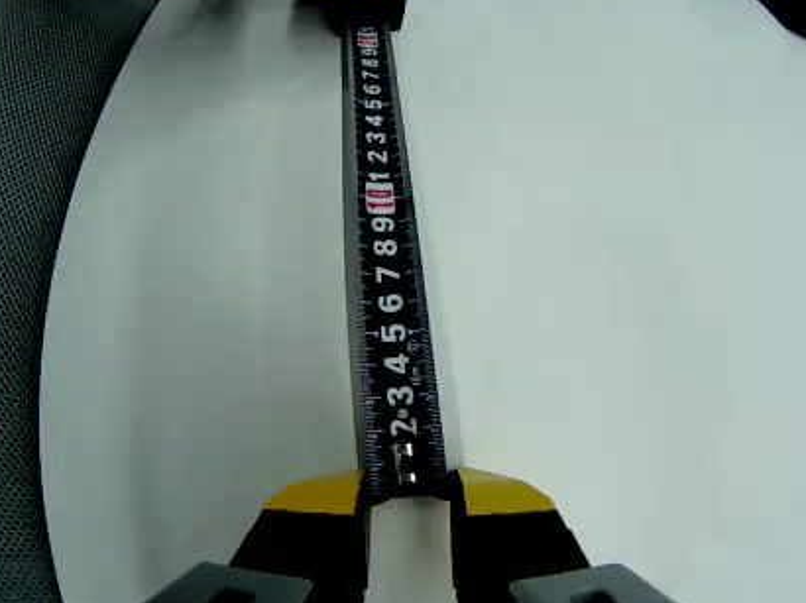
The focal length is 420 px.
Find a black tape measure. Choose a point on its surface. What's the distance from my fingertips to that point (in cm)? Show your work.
Where the fingertips would meet: pixel (410, 467), depth ≈ 12.5 cm
Black tape measure: pixel (396, 383), depth ≈ 12.3 cm
Forward = object depth - fingertip depth = 12.3 - 12.5 = -0.2 cm
Right of the fingertips ≈ -0.5 cm
Down from the fingertips ≈ -2.9 cm
Distance = √(forward² + right² + down²) = √((-0.2)² + (-0.5)² + (-2.9)²) = 2.9 cm
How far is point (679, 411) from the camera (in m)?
0.125
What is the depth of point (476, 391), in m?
0.134
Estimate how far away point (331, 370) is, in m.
0.138
